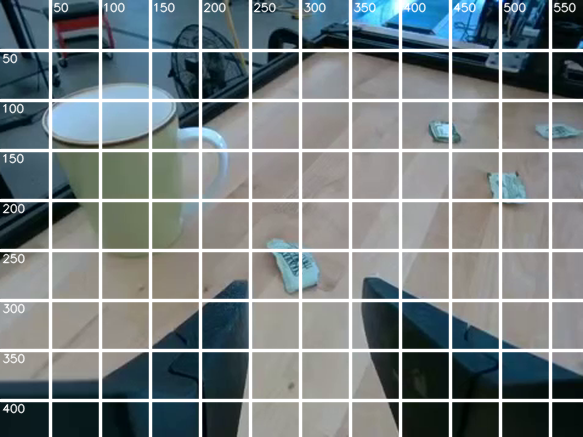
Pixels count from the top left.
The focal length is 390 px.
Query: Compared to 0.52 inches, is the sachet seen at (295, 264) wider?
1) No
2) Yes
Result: 2
